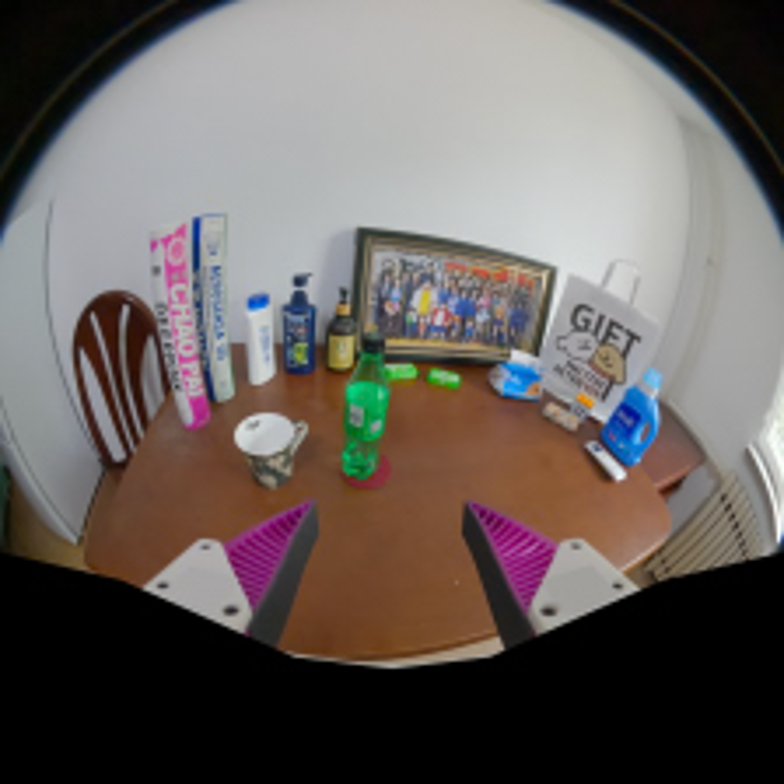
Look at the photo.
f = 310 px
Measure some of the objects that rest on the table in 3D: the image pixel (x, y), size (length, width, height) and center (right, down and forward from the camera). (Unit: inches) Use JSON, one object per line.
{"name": "white patterned mug", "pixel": [267, 442], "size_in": [4.2, 3.8, 3.6], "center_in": [-7.8, 4.0, 17.8]}

